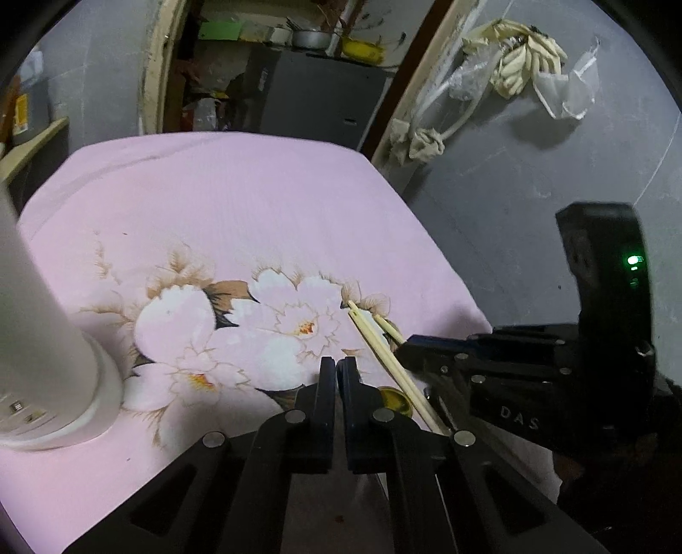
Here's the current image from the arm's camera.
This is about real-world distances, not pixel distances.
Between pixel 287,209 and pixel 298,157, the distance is 11.8 cm.
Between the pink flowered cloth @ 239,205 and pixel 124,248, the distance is 10.3 cm.
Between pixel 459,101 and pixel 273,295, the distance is 74.9 cm.
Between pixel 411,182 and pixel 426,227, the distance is 17.8 cm.
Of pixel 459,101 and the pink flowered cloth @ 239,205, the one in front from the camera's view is the pink flowered cloth @ 239,205.
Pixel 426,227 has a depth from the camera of 82.2 cm.
